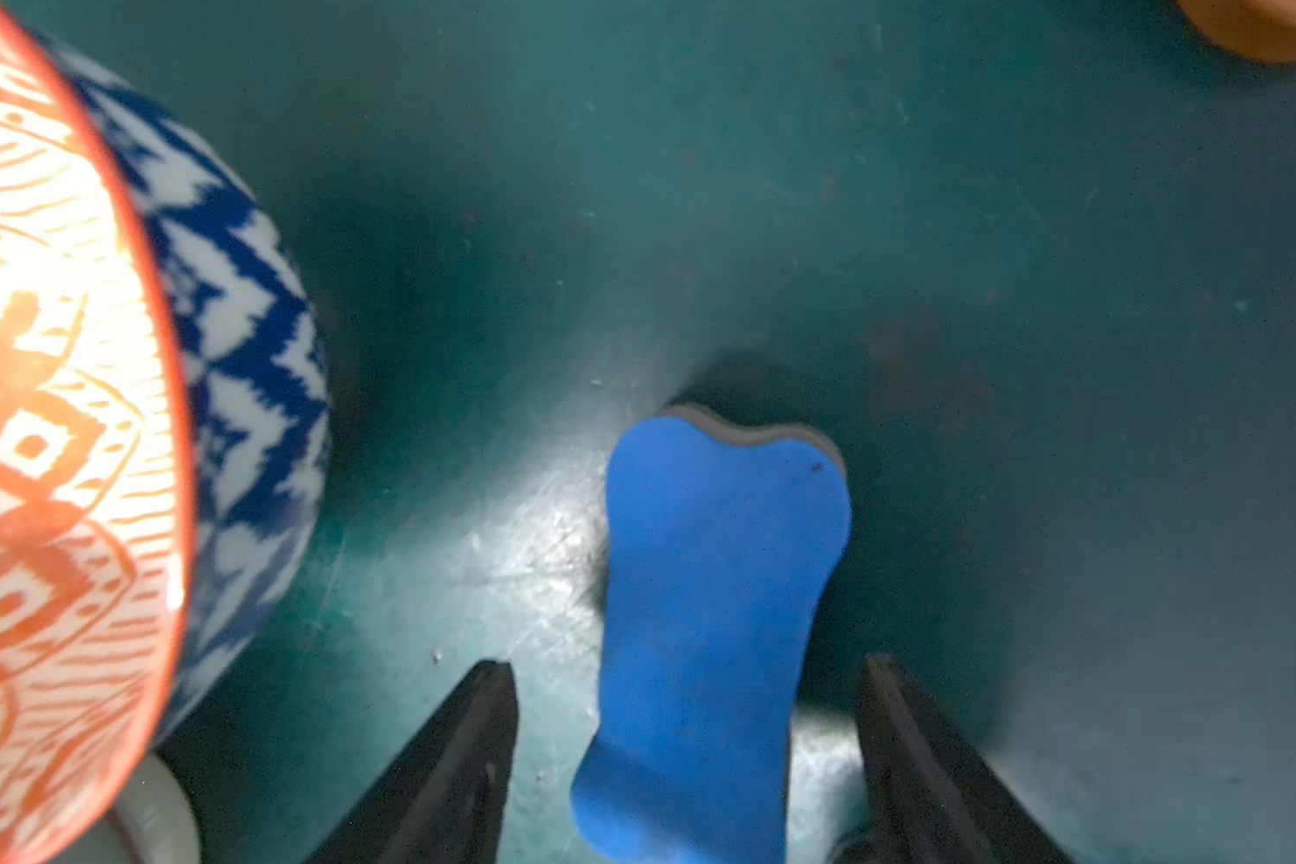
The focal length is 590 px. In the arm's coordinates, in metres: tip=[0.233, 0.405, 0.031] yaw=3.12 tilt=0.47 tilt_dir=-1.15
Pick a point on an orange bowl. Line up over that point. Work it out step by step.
Orange bowl: at (4, 451)
Going straight down, the gripper lands at: (694, 710)
Error right in the picture ≈ -0.137 m
Error up in the picture ≈ 0.035 m
Picture right, in the arm's axes = (cos(yaw), sin(yaw)) = (cos(3.12), sin(3.12)) = (-1.000, 0.022)
Picture up, in the arm's axes = (-sin(yaw), cos(yaw)) = (-0.022, -1.000)
Move = error right × picture right + error up × picture up = -0.137 × (-1.000, 0.022) + 0.035 × (-0.022, -1.000) = (0.136, -0.038) m
Target = tip + move = (0.233, 0.405) + (0.136, -0.038) = (0.369, 0.367) m
Length of the move = √(0.136² + (-0.038)²) = 0.141 m
Already lined up (within 0.02 m)? 0.141 ≥ 0.02, so no
